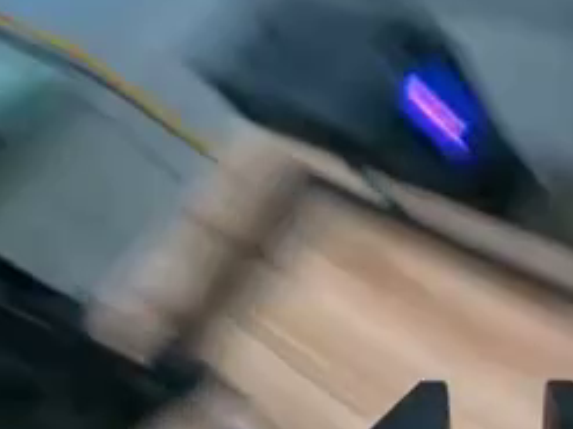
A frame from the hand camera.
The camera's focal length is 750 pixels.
The distance between the lens and the spot at 516,73 is 2051 millimeters.
The distance from the camera to the spot at 281,256 is 882 millimeters.
The camera's distance to the spot at 469,383 comes out to 643 millimeters.
The spot at 156,365 appears at a camera distance of 654 millimeters.
